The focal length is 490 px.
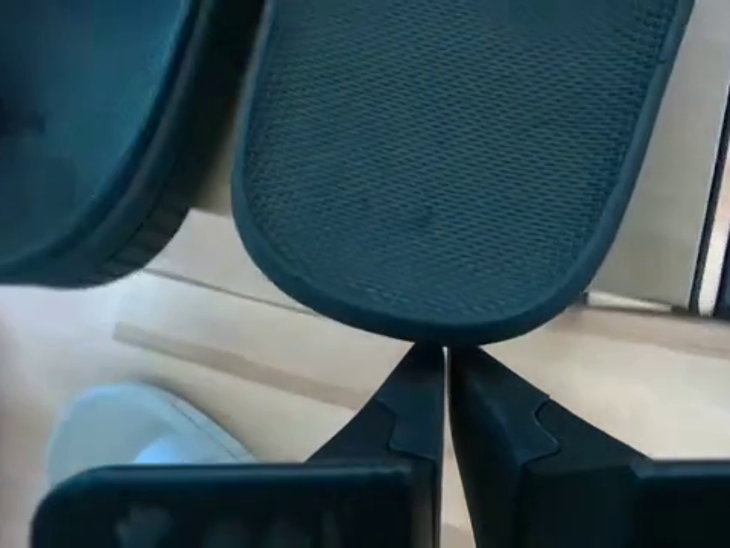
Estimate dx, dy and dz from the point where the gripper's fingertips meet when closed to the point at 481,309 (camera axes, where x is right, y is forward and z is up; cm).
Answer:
(-0.1, -2.7, 1.2)

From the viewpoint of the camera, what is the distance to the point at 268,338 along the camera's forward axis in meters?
0.282

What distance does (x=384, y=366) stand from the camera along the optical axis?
0.265 metres

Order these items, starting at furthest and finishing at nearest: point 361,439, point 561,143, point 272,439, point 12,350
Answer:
point 12,350 > point 272,439 > point 561,143 > point 361,439

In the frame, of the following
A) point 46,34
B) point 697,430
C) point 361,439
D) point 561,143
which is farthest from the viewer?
point 697,430

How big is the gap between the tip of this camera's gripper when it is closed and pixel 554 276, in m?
0.035

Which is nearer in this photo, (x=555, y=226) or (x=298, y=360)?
(x=555, y=226)

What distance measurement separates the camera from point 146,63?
0.335 ft

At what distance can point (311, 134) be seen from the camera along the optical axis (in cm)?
9.3

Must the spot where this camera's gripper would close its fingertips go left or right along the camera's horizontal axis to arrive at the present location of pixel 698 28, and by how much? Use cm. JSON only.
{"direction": "right", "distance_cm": 4.4}

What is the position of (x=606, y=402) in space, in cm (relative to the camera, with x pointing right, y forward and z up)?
(12.0, 23.5, -6.4)

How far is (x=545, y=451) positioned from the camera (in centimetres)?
5.9

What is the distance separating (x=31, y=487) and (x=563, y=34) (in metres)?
0.370

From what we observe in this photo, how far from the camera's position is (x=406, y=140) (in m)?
0.089

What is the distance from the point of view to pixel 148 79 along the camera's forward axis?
102mm

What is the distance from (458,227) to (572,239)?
19mm

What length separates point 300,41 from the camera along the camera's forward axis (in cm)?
9.6

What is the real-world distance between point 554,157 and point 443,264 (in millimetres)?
27

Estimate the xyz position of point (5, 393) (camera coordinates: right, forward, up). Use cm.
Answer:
(-22.0, 32.3, -7.3)

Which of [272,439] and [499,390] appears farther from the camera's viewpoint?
[272,439]

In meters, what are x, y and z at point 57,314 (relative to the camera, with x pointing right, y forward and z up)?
(-0.187, 0.317, -0.025)

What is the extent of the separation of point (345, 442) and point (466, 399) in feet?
0.097

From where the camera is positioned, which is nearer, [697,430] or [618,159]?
[618,159]

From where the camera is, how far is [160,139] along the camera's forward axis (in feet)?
0.344

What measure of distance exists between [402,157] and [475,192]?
0.048 feet

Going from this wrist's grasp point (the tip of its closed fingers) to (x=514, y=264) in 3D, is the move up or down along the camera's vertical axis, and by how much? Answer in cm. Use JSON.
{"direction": "up", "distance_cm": 2.0}

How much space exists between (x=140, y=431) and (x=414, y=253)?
234 millimetres
